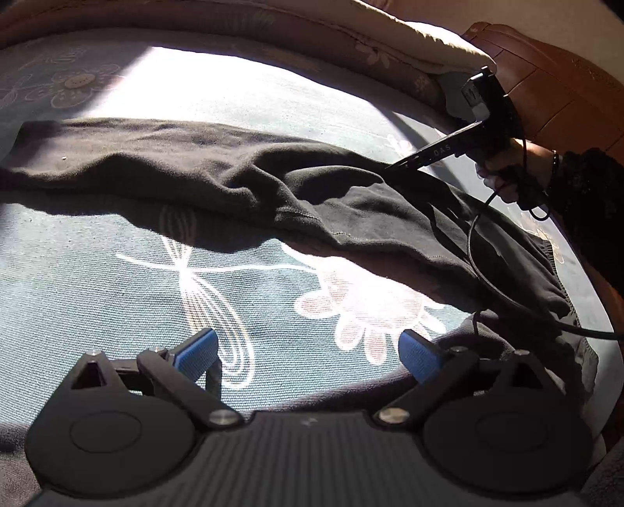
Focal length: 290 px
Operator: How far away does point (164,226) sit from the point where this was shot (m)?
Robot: ~0.183 m
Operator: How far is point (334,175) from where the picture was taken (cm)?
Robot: ~28.5 cm
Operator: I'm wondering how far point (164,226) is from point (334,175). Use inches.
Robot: ~6.8 in
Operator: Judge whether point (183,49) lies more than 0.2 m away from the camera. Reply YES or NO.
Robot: YES
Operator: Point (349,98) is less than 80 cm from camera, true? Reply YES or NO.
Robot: YES
